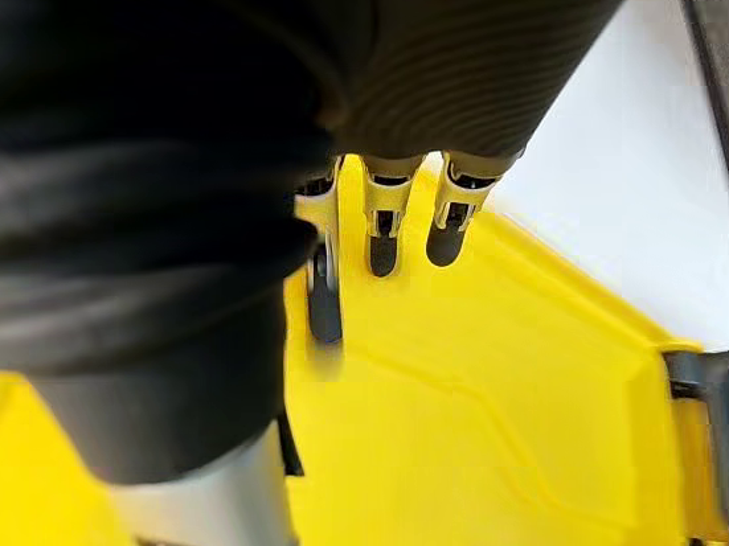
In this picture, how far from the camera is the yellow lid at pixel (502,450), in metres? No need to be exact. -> 0.24 m
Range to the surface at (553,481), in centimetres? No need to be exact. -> 25 cm
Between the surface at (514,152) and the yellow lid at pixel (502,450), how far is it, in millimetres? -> 203 mm
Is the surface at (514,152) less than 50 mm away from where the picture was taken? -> no
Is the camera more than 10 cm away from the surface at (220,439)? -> no
